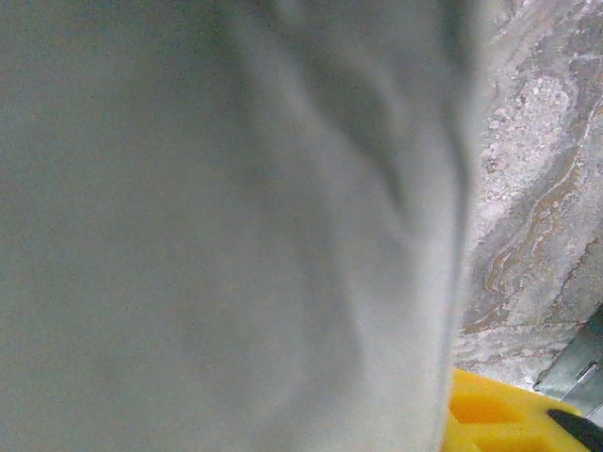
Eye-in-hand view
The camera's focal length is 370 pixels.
A string stretched from point (203, 40) to point (513, 71) would measure 11.6 cm.
Measured from the camera, point (203, 40) is 12.0 cm away.
Measured from the camera, point (513, 71) is 14.1 cm away.
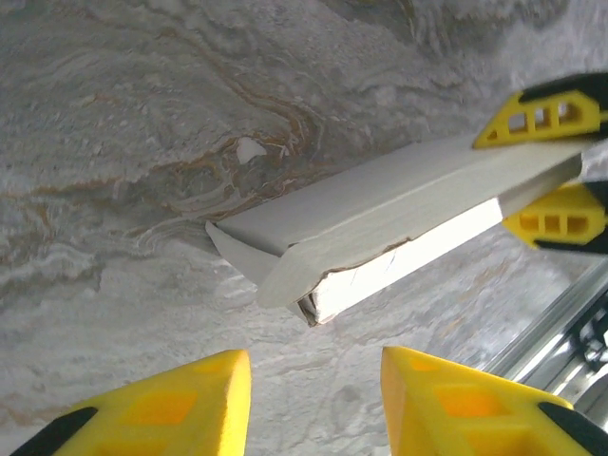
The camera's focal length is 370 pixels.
A string stretched from point (482, 43) to point (324, 158) would measure 21.9 cm.
Measured from the camera, point (569, 365) is 44.2 cm away.
Measured from the camera, point (140, 371) is 24.0 cm away.
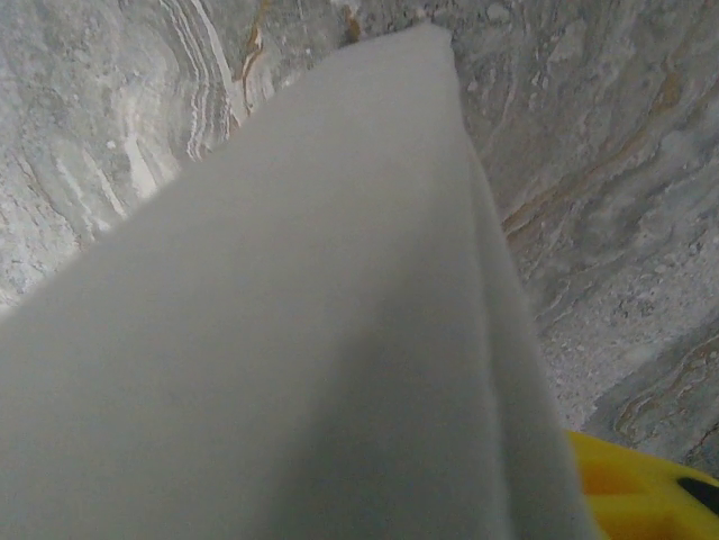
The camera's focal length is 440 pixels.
A string stretched from point (20, 151) to point (80, 142) would measure 2.0 cm.
Measured from the camera, point (71, 167) is 13.7 cm away.
Measured from the camera, point (570, 329) is 18.0 cm away.
